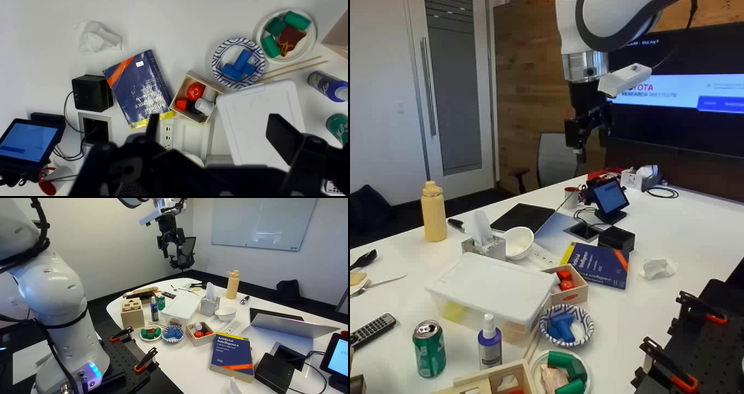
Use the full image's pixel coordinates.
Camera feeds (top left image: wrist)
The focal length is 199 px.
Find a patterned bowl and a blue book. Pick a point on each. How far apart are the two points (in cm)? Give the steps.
Patterned bowl: pixel (217, 61), depth ≈ 60.9 cm
Blue book: pixel (139, 86), depth ≈ 67.5 cm
Offset in the image plane ≈ 26.3 cm
Depth offset = 67.5 − 60.9 = 6.6 cm
Total distance = √(offset in the image plane² + depth offset²) = √(26.3² + 6.6²) = 27.1 cm
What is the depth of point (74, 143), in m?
0.87
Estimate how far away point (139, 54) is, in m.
0.65
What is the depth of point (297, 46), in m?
0.56
